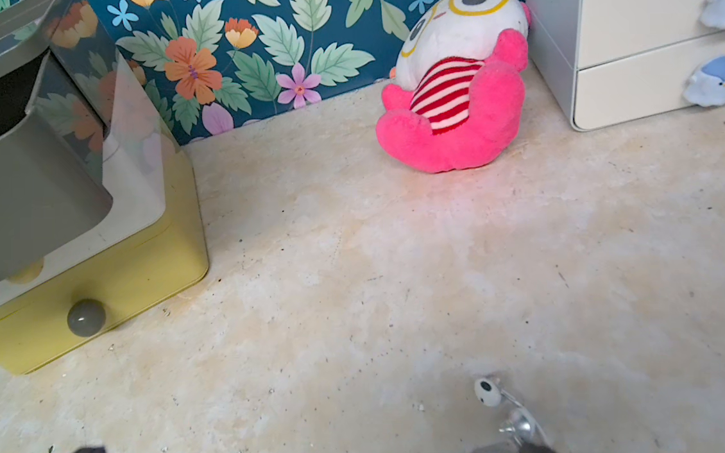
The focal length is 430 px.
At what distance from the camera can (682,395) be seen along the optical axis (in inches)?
9.55

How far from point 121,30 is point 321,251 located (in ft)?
1.213

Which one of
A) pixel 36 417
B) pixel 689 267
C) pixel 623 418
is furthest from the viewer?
pixel 36 417

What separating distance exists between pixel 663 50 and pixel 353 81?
31.4cm

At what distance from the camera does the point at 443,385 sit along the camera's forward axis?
27.0 centimetres

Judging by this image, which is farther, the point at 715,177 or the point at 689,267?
the point at 715,177

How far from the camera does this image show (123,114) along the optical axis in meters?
0.322

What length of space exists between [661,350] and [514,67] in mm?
190

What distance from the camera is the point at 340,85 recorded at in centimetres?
55.5

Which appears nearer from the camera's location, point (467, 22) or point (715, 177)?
point (715, 177)

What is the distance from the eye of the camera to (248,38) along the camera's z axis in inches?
19.92

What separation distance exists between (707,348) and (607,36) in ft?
0.651

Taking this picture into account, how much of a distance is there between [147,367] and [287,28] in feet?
1.247

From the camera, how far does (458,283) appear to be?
314 millimetres

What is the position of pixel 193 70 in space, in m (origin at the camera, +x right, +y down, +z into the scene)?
(-0.216, -0.186, 0.522)

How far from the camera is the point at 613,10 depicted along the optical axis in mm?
318

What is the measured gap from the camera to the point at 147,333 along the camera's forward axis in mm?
350

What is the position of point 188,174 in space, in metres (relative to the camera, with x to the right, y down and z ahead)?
(-0.198, -0.056, 0.467)

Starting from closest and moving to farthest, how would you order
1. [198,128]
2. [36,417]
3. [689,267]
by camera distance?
1. [689,267]
2. [36,417]
3. [198,128]

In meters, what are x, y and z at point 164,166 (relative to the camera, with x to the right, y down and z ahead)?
(-0.184, -0.052, 0.377)

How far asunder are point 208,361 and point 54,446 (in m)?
0.133

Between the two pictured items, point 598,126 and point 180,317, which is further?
point 598,126

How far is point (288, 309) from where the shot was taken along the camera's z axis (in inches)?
13.06
